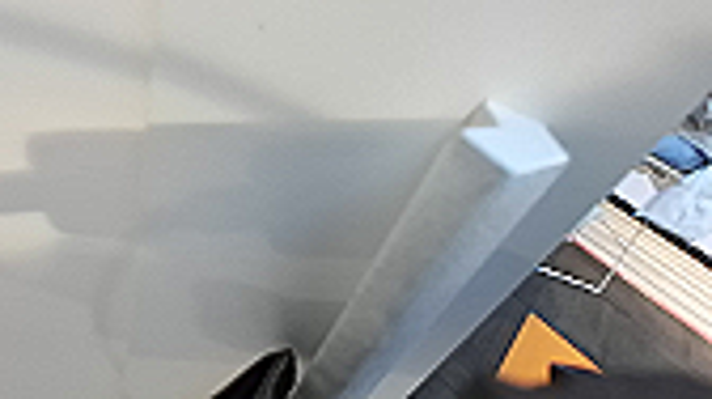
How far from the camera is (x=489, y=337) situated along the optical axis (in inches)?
63.91

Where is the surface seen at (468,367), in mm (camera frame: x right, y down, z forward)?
(447, 598, 1444)

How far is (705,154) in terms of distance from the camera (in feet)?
5.484

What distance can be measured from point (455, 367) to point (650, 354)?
4.167 feet

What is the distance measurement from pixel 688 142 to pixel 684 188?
212mm

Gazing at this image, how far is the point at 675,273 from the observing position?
271.3cm

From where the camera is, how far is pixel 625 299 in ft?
7.420

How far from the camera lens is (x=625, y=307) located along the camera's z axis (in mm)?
2197

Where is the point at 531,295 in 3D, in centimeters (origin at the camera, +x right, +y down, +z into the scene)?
(93.5, 43.8, 195.8)

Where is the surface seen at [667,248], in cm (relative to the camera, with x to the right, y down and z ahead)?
(251.1, 30.1, 299.0)

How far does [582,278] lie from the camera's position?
2.268 meters

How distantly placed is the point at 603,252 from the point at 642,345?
781mm

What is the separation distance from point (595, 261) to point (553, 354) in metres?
1.122

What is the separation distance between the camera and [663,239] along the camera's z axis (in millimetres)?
3043

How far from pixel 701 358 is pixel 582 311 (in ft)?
2.569

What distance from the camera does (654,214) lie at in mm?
1791

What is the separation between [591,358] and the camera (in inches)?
69.16
